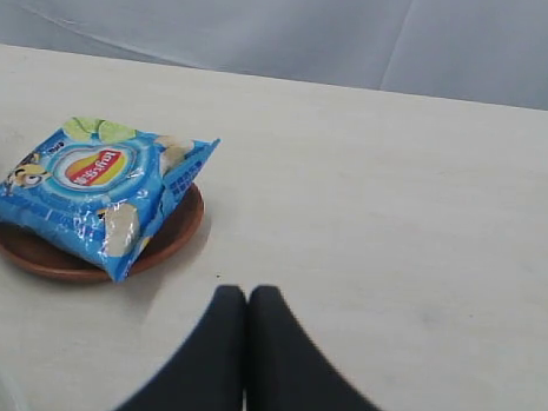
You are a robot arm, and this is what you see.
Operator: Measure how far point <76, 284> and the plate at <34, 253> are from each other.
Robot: About 37 mm.
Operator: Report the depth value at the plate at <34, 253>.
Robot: About 382 mm.
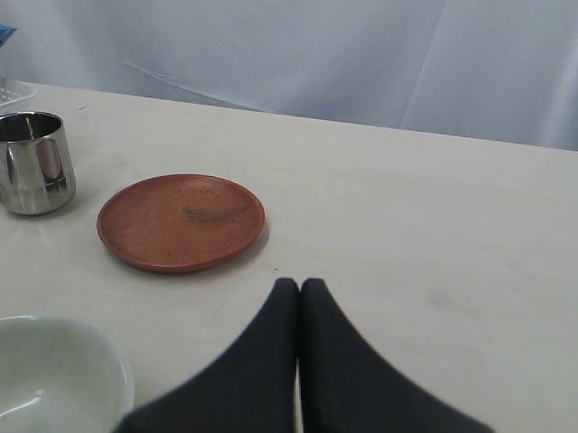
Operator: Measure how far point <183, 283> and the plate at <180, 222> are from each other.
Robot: About 79 mm.
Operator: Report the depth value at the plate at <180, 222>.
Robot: About 430 mm.
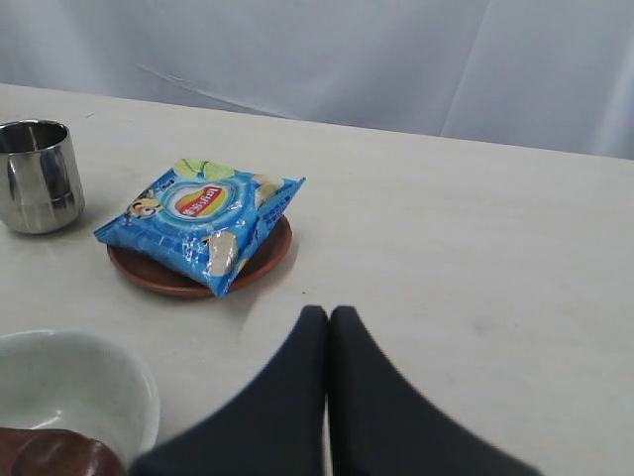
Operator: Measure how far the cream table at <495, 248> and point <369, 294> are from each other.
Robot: About 152 mm.
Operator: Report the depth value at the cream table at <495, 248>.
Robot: About 479 mm.
